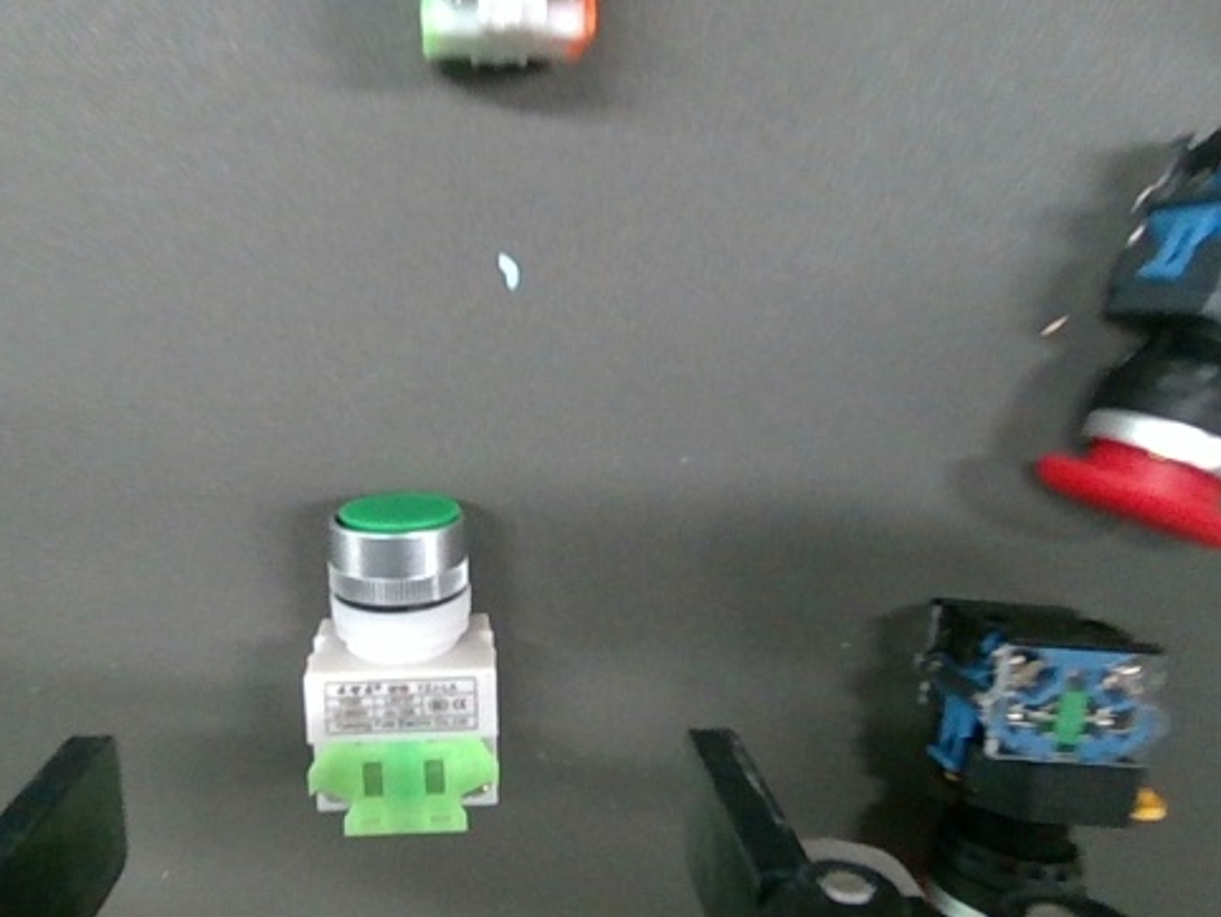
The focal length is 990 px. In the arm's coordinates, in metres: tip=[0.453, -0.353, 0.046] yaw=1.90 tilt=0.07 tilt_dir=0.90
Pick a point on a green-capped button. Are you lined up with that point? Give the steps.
Green-capped button: pixel (378, 512)
Spot straight below the gripper: (409, 738)
Gap right in the picture ≈ -0.005 m
Gap up in the picture ≈ 0.040 m
Picture right, in the arm's axes = (cos(yaw), sin(yaw)) = (cos(1.90), sin(1.90)) = (-0.323, 0.946)
Picture up, in the arm's axes = (-sin(yaw), cos(yaw)) = (-0.946, -0.323)
Move = gap right × picture right + gap up × picture up = -0.005 × (-0.323, 0.946) + 0.040 × (-0.946, -0.323) = (-0.036, -0.018) m
New position = tip + move = (0.453, -0.353) + (-0.036, -0.018) = (0.417, -0.371) m
Distance to move = √((-0.036)² + (-0.018)²) = 0.040 m
Lined up (within 0.02 m)? 0.040 ≥ 0.02, so no
